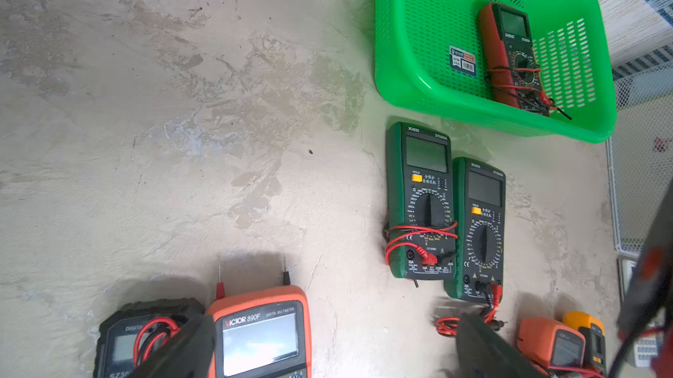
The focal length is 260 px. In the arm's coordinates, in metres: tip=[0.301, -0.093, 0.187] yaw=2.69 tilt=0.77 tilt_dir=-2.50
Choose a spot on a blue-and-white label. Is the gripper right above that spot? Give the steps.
Blue-and-white label: at (462, 61)
Where the gripper would land: (268, 274)
Error right in the image: about 0.269 m
Error up in the image: about 0.276 m
Image right, in the arm's axes = (cos(yaw), sin(yaw)) = (cos(2.69), sin(2.69)) = (-0.900, 0.436)
Image up, in the arm's axes = (-sin(yaw), cos(yaw)) = (-0.436, -0.900)
Move = error right * image right + error up * image up = 0.269 * (-0.900, 0.436) + 0.276 * (-0.436, -0.900) = (-0.362, -0.131) m
Target = tip + move = (0.301, -0.093) + (-0.362, -0.131) = (-0.061, -0.224) m
Distance to move = sqrt((-0.362)^2 + (-0.131)^2) = 0.385 m
Lined up (within 0.02 m)? 0.385 >= 0.02, so no
